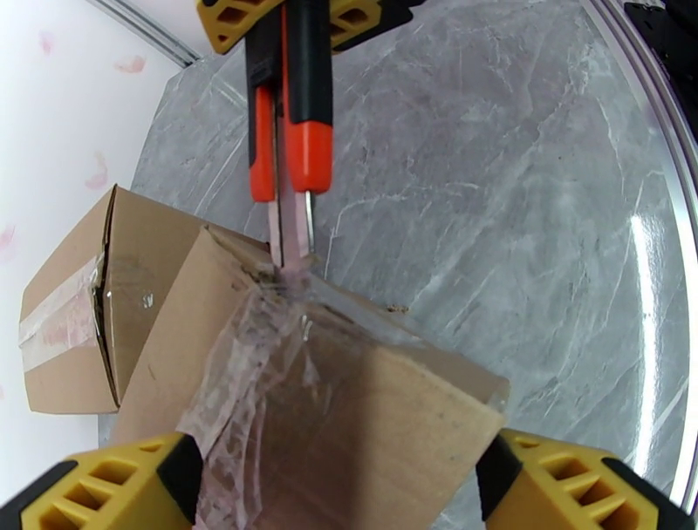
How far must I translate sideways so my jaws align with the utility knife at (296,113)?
0.015 m left
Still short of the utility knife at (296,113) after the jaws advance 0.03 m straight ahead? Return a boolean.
True
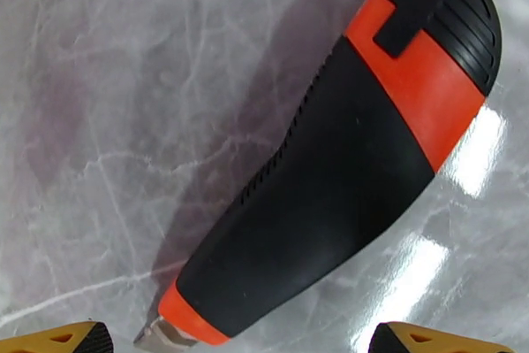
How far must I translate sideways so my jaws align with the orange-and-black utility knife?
0.021 m right
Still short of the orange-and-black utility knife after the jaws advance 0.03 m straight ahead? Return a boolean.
False
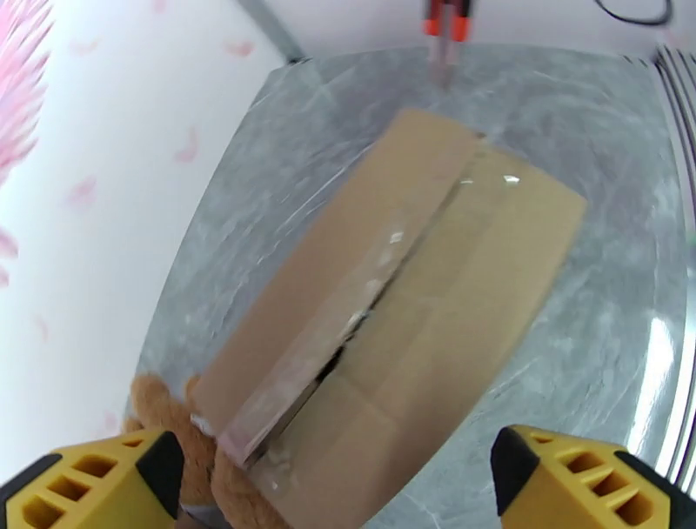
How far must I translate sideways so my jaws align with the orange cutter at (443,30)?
0.067 m right
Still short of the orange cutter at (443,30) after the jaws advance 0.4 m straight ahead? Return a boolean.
False
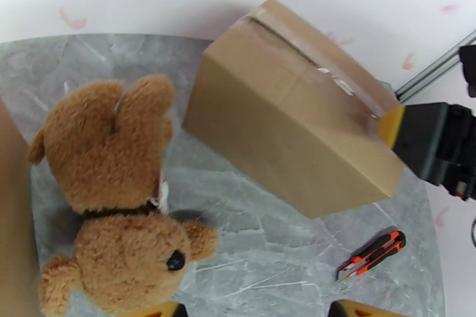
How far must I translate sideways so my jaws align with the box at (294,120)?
0.028 m right
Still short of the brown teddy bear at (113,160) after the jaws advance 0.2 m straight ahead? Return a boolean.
False
